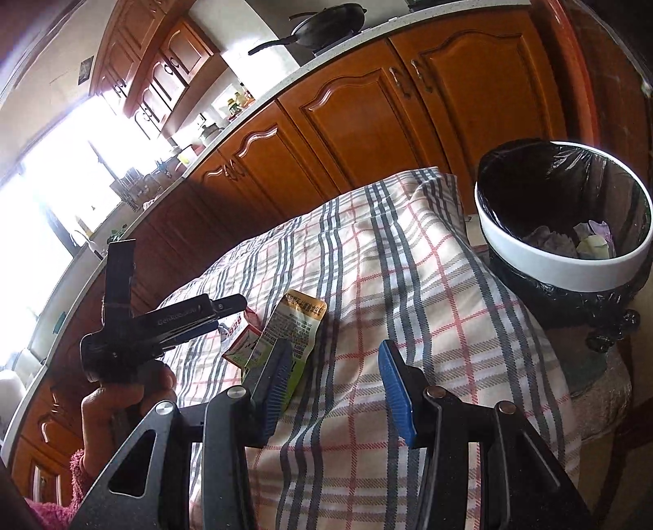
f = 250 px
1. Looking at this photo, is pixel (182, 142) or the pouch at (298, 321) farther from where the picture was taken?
The farther one is pixel (182, 142).
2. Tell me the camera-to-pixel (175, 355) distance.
It's about 15in away.
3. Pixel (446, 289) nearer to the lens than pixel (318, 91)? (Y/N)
Y
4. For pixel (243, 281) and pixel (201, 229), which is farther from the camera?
Pixel (201, 229) sits farther back.
